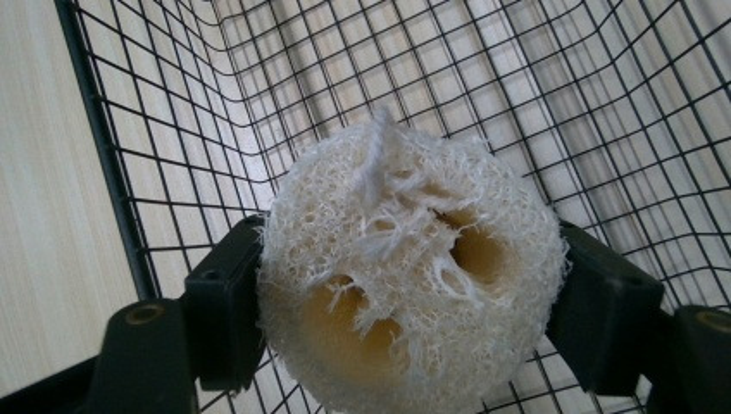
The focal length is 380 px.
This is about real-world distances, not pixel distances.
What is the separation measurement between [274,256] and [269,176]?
10.7cm

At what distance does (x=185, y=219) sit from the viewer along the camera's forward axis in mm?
173

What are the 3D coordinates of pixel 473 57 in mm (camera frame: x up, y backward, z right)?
(60, -150, 44)

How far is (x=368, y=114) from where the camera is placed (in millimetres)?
158

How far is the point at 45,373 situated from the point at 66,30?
177 mm

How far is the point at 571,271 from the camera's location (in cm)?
7.2

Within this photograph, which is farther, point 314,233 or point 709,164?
point 709,164

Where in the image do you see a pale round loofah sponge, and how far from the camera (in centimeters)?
[406, 276], 6.2 centimeters

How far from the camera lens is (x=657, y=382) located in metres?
0.06

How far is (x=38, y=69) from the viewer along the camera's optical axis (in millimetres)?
194

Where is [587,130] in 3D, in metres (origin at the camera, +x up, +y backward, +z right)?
(0.029, -0.141, 0.084)

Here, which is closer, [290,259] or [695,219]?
[290,259]

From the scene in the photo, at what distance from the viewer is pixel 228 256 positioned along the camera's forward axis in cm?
7.2

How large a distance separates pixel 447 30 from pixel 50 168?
0.20 m

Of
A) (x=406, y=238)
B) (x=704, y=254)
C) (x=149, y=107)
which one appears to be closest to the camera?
(x=406, y=238)

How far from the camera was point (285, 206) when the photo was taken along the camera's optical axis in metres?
0.06

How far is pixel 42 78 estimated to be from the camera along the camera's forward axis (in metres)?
0.19

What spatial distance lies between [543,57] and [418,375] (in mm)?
132
